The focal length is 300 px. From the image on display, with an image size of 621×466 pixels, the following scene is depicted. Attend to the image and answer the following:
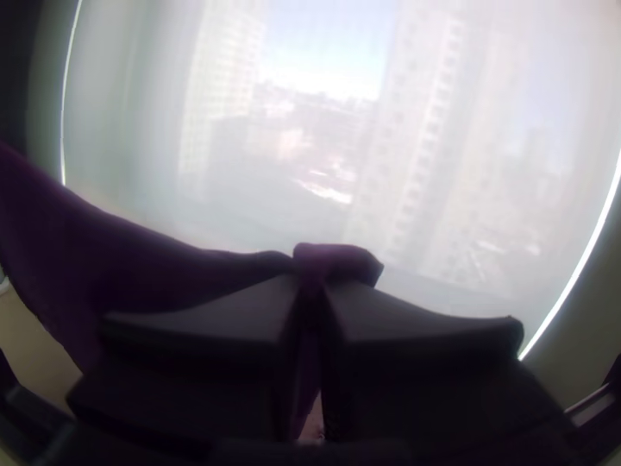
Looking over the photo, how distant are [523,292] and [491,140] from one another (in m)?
0.417

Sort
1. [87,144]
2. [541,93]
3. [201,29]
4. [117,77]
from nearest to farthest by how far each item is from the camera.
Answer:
1. [541,93]
2. [201,29]
3. [117,77]
4. [87,144]

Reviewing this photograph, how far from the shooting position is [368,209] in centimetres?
66.9

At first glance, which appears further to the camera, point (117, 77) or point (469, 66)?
point (117, 77)

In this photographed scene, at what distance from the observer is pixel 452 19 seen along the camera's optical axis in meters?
0.454

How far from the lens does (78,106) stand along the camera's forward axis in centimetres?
81.2

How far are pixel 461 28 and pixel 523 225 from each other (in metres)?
0.474

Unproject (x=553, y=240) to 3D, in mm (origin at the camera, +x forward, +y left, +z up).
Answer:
(562, -609, -41)

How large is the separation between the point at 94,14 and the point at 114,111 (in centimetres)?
45.8

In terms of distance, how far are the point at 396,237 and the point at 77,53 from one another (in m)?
1.336

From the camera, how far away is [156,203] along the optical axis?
0.840m

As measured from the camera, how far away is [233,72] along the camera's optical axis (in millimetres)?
629

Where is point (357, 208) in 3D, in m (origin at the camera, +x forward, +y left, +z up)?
(0.676, -0.108, 0.056)

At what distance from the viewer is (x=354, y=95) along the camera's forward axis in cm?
58.1

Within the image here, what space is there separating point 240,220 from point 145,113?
44.5 cm

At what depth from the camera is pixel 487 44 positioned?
453 mm

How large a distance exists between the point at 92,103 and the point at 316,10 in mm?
854

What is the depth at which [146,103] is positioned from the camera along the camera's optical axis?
0.725m

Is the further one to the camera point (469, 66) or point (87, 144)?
point (87, 144)

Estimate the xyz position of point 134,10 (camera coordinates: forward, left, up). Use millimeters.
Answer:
(619, 574, 686)

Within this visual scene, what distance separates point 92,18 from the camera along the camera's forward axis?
0.663 metres

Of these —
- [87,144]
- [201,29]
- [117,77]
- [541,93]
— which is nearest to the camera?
[541,93]

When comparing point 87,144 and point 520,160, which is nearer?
point 520,160
